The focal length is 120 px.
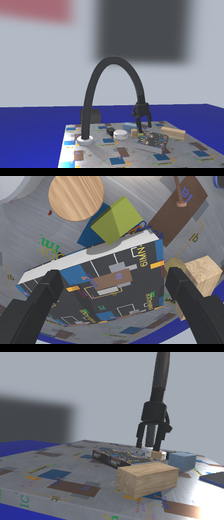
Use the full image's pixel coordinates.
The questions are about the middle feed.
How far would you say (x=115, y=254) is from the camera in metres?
0.111

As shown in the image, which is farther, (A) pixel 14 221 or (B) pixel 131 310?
(B) pixel 131 310

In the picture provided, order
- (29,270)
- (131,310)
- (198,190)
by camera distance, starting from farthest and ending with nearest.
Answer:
(131,310) → (29,270) → (198,190)

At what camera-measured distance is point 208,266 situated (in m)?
0.146

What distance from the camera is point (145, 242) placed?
0.112 m

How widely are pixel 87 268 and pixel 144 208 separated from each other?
87mm

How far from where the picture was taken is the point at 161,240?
106 millimetres

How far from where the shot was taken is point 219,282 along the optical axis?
0.225m

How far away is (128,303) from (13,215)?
0.631 ft

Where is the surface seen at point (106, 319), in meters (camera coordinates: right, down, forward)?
(-0.009, 0.101, 0.187)

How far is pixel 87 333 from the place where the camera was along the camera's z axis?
1.009 feet

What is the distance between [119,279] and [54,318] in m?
0.147

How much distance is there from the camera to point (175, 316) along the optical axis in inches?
11.55

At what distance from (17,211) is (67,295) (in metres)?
0.122

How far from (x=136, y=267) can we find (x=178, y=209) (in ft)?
0.283

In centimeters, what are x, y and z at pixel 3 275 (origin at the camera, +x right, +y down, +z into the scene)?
(-19.8, 2.9, 15.4)

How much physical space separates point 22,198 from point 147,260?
15.3 centimetres

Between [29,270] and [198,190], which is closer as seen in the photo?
[198,190]

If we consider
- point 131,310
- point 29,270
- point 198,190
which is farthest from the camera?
point 131,310

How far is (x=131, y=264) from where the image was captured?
0.395 ft

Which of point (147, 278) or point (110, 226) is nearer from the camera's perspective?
point (110, 226)

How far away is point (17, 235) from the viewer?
4.66 inches

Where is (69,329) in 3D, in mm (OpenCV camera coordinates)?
(-118, 192, 281)
